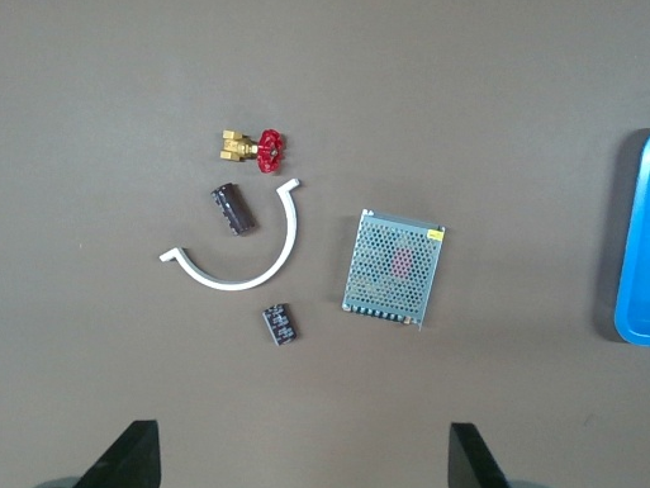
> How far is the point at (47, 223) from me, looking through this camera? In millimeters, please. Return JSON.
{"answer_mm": 649}
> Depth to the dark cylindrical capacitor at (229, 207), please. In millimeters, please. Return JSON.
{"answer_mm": 602}
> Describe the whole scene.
Several hardware and electronic parts are spread out on a plain grey-brown surface seen from above. A brass valve with a red wheel, two dark cylindrical capacitors and a white curved piece are left of a silvery perforated metal box with a yellow label. Part of a blue tray is visible at the right edge, and two dark gripper fingers reach in from the bottom.
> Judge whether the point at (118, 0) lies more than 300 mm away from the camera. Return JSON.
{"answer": true}
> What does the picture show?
A brass valve with a red handwheel, two dark capacitors, a curved white piece, and a perforated metal box lie on a grey-brown surface, with part of a blue tray at the right edge.
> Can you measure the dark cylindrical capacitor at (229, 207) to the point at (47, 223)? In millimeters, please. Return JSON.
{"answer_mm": 254}
